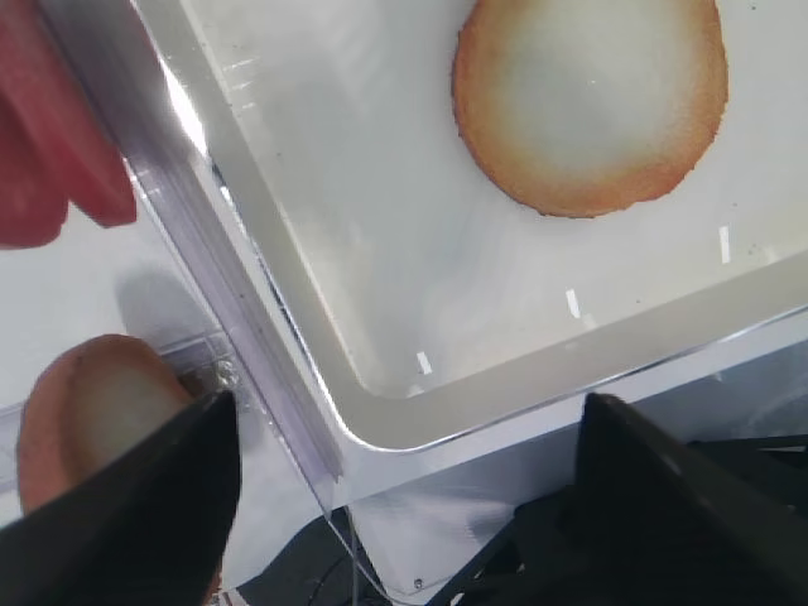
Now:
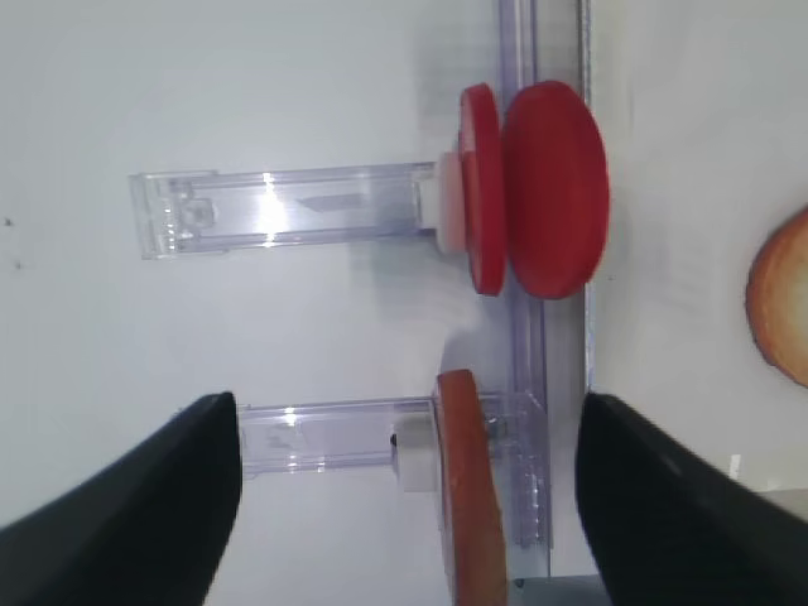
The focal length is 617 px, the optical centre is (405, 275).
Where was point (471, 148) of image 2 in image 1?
out of view
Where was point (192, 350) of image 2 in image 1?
out of view
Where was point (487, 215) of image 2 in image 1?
out of view
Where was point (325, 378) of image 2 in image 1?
out of view
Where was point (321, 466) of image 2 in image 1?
hidden
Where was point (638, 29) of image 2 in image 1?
out of view
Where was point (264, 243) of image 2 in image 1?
out of view
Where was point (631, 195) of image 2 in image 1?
[264, 33]
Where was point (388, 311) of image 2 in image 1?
[23, 279]
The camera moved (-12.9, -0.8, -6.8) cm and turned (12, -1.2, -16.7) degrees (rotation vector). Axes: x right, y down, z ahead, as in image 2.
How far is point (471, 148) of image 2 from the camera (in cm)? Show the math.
Match in image 1: out of view, so can't triangulate
Estimated depth ≈ 21.9 cm
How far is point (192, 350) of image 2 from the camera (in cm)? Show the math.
Match in image 1: out of view, so can't triangulate
Estimated depth ≈ 30.1 cm
